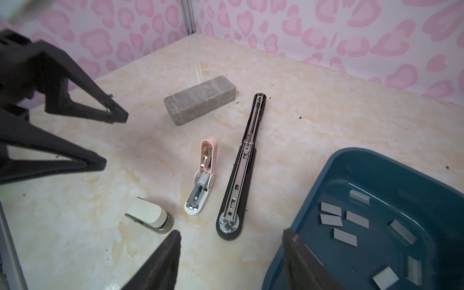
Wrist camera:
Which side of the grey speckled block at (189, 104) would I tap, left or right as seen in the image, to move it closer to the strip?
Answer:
Left.
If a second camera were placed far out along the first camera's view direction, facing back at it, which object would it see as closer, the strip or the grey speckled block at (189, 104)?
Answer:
The grey speckled block.
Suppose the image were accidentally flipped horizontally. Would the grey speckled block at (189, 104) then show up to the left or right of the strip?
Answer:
Right.
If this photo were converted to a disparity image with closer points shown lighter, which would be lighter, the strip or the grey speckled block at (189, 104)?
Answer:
The strip.
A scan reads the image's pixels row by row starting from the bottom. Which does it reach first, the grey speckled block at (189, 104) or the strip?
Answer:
The strip.
